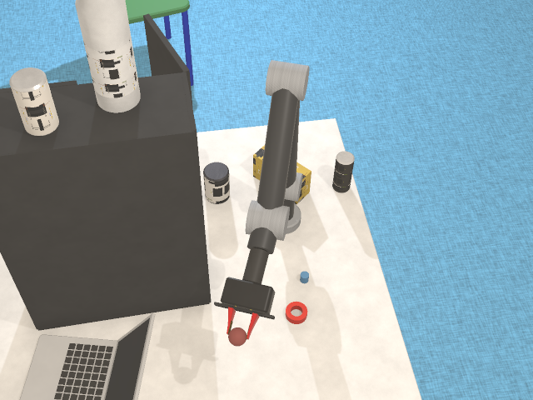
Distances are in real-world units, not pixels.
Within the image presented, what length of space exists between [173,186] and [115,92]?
239 millimetres

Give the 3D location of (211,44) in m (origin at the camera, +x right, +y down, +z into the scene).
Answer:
(-0.279, -0.794, 3.695)

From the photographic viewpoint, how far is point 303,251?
2028 mm

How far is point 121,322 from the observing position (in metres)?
1.877

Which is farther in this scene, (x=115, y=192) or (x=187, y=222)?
(x=187, y=222)

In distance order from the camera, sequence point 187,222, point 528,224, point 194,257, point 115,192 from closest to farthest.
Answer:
point 115,192, point 187,222, point 194,257, point 528,224

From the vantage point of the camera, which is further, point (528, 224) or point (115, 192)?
point (528, 224)

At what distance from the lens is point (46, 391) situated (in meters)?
1.743

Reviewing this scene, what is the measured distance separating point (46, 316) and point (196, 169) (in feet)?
2.051

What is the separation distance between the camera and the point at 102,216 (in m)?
1.557

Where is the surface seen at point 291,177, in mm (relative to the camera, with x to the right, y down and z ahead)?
(65, -58, 1899)

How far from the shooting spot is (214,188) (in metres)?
2.071

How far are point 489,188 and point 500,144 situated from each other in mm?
281

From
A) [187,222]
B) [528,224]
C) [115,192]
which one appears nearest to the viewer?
[115,192]

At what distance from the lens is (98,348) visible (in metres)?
1.816

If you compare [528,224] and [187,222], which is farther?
[528,224]

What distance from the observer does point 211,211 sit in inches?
83.20

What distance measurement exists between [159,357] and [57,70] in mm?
2156

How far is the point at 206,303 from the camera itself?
6.276 ft

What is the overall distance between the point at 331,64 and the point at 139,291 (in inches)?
83.41

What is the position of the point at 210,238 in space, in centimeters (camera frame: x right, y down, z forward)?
(-16.0, 11.0, 205.1)

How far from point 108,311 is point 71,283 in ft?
0.533

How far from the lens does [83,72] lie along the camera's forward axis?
139.51 inches
